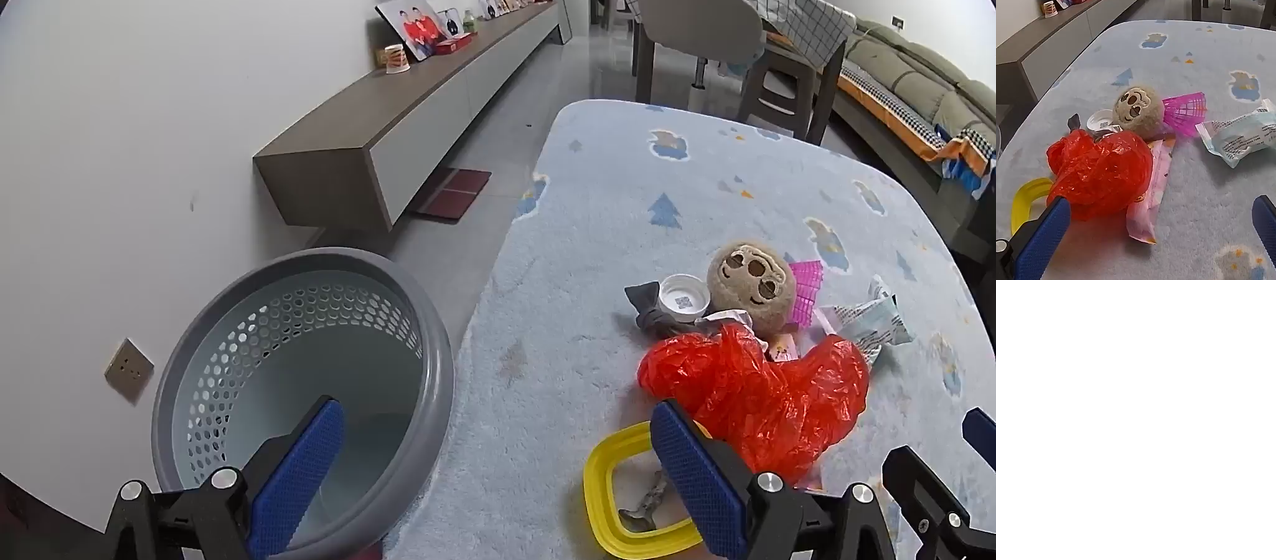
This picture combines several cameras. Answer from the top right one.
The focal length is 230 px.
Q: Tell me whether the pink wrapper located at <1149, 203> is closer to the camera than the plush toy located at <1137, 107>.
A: Yes
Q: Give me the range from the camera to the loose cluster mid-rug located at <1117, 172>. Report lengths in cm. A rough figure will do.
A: Roughly 16 centimetres.
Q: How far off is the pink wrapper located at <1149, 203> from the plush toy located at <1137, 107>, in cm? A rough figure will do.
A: About 11 centimetres apart.
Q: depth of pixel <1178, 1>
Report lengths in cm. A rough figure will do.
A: Roughly 227 centimetres.
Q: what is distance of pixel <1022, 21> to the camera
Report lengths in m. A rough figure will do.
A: About 0.98 metres.
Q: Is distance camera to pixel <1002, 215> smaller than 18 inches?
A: Yes
